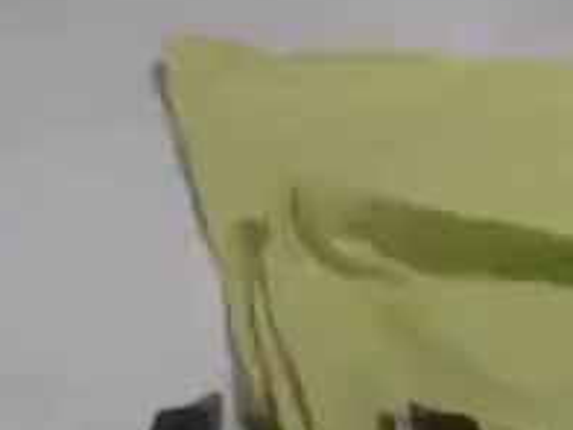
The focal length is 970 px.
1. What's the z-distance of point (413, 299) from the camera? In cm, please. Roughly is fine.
29 centimeters
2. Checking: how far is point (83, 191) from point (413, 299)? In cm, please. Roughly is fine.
13 centimeters
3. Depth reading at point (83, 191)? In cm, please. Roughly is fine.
35 centimeters
